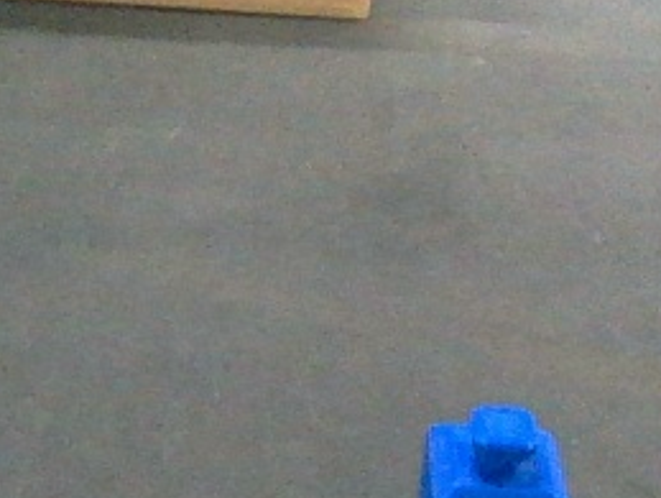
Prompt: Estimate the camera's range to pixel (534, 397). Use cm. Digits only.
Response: 52.0

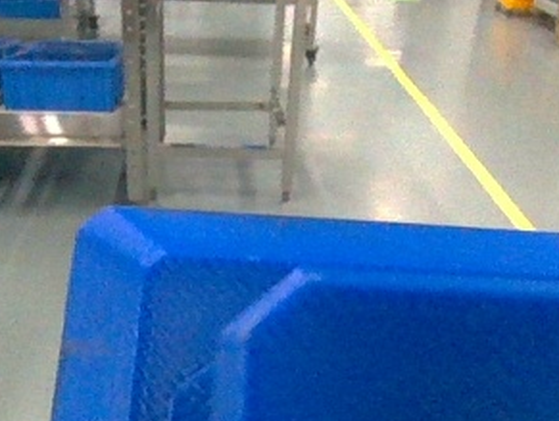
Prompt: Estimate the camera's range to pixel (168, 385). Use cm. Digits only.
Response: 6.1

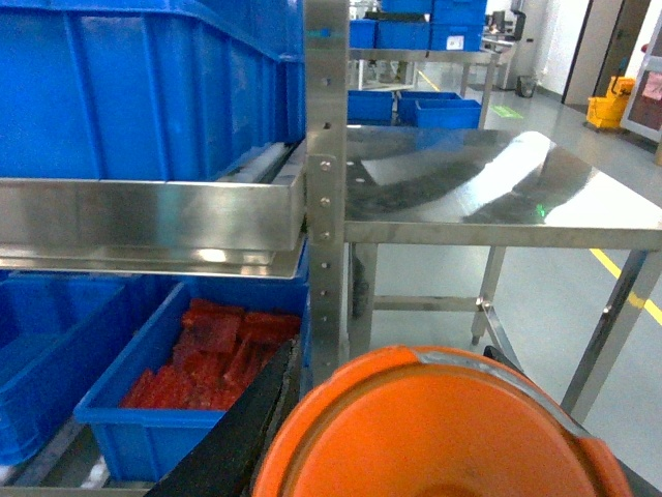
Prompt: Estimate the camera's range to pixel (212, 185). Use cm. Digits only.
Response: 39.2

